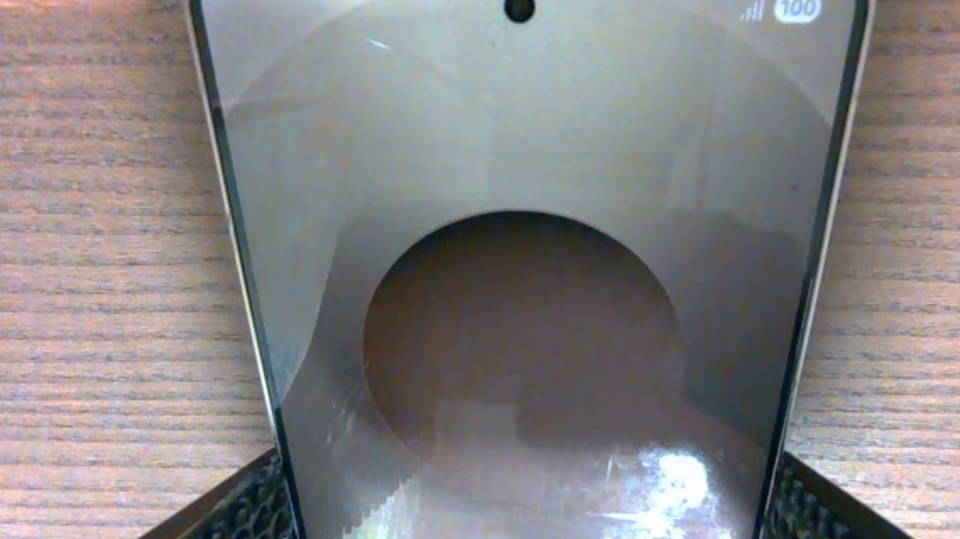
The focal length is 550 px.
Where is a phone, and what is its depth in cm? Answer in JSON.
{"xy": [529, 157], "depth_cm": 6.7}
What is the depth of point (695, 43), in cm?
6.2
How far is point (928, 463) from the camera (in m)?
0.094
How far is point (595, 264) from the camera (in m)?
0.076
